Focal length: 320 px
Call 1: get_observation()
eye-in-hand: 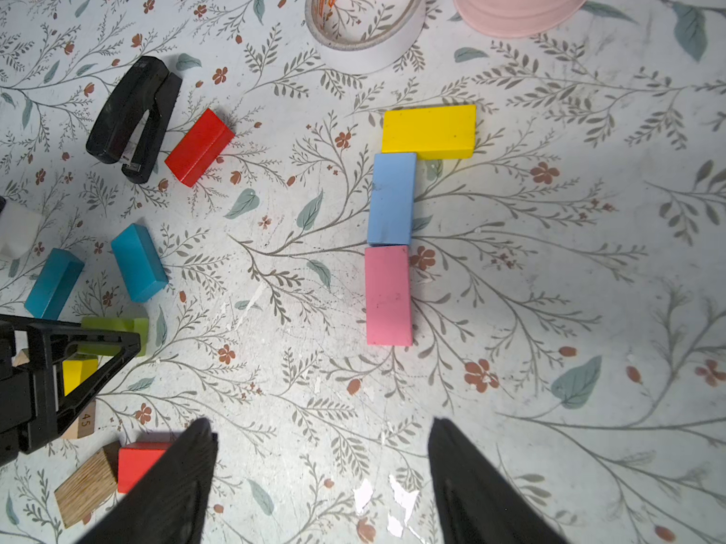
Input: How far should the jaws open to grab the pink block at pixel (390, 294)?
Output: about 2.8 cm
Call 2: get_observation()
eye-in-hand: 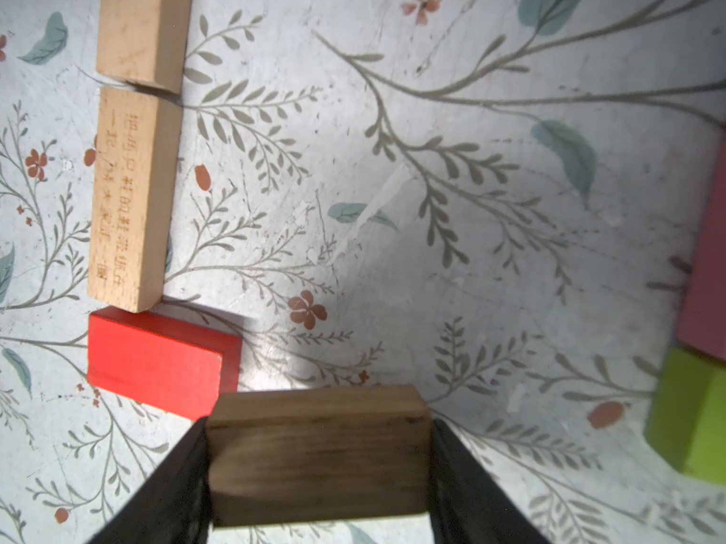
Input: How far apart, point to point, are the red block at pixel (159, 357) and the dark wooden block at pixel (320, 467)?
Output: about 7.8 cm
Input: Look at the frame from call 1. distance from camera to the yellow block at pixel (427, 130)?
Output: about 21.8 cm
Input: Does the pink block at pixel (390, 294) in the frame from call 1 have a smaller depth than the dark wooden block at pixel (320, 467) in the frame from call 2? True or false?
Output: false
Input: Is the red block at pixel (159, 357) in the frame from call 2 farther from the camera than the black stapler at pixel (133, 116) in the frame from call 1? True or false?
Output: false
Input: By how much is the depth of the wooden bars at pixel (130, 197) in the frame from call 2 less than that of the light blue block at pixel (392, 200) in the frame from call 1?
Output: 10.0 cm
